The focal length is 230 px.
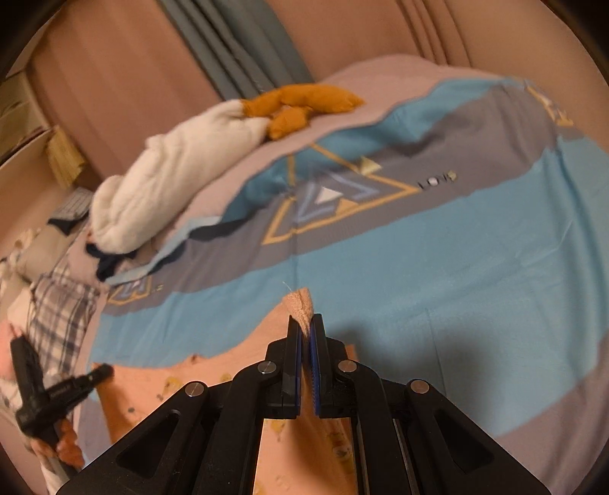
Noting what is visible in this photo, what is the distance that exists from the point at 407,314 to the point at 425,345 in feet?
0.110

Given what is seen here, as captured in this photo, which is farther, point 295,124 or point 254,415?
point 295,124

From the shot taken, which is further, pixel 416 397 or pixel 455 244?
pixel 455 244

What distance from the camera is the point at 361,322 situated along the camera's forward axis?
20.8 centimetres

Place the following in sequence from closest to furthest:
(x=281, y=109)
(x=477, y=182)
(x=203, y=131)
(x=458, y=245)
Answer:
(x=458, y=245) → (x=477, y=182) → (x=203, y=131) → (x=281, y=109)

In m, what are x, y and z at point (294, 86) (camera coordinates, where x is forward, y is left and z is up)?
(0.477, 0.024, 0.445)

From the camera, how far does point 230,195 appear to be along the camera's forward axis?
1.315ft

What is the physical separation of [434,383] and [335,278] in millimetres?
151

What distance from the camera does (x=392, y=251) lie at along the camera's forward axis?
24.3 centimetres

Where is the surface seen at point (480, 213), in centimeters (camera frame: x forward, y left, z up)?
(21.1, -20.4, 5.5)

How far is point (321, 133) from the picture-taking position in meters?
0.348

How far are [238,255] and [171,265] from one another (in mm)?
224

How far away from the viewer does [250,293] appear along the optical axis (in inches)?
11.93

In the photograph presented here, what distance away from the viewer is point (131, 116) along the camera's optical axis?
2.825 ft

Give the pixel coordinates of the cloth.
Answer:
[213,377]

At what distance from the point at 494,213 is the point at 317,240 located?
9.05 inches

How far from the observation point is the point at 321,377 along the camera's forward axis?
74 mm

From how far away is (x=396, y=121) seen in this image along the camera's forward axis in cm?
29.9
